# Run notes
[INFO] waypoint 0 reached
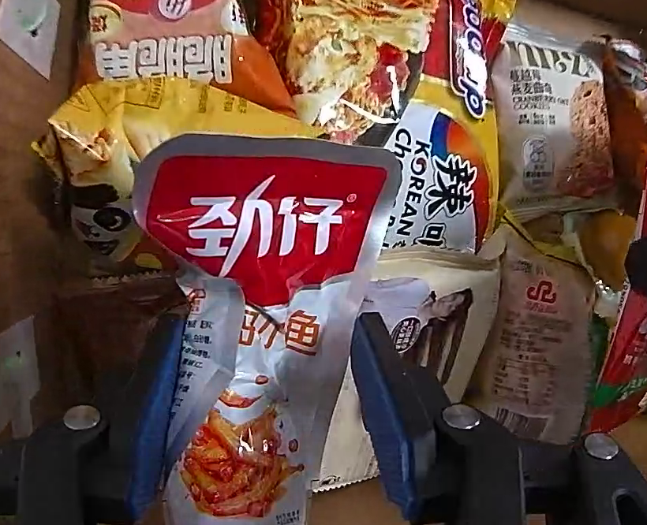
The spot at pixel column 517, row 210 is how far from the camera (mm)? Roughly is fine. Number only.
199
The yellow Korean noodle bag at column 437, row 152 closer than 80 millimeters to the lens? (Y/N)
N
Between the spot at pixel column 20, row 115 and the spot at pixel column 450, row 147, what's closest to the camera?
spot at pixel column 20, row 115
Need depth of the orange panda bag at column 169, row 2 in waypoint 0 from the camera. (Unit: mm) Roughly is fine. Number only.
132
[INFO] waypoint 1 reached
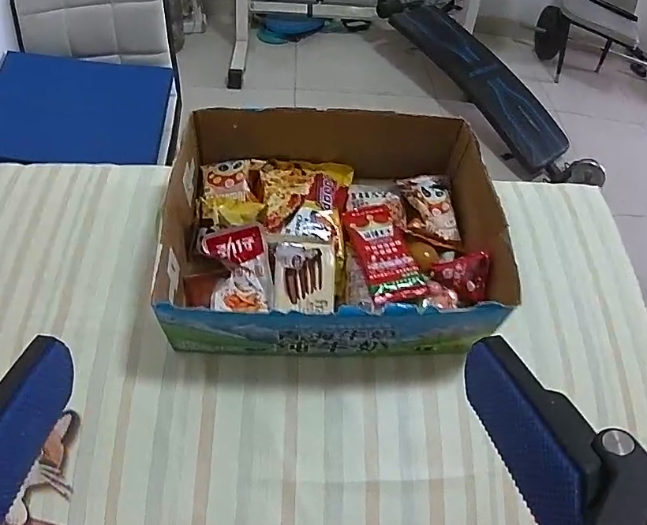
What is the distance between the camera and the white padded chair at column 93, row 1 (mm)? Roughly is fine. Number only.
913
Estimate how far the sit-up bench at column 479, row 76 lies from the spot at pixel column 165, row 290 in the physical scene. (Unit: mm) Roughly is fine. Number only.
1751
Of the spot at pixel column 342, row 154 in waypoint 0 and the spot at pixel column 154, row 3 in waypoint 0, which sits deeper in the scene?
spot at pixel column 154, row 3 in waypoint 0
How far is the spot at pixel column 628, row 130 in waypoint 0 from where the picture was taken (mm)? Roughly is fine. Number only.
196
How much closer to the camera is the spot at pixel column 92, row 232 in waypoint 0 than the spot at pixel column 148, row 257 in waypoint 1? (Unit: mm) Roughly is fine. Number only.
373
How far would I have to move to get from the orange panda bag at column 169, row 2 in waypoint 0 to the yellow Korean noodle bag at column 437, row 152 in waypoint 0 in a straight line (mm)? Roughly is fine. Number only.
106
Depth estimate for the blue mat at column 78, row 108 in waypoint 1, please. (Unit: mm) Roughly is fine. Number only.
917
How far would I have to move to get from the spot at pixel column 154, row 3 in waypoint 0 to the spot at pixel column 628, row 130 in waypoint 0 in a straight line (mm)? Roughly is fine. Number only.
217
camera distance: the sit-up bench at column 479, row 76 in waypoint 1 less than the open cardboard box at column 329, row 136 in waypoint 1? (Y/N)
N
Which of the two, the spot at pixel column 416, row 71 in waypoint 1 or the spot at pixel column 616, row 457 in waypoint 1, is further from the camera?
spot at pixel column 416, row 71 in waypoint 1
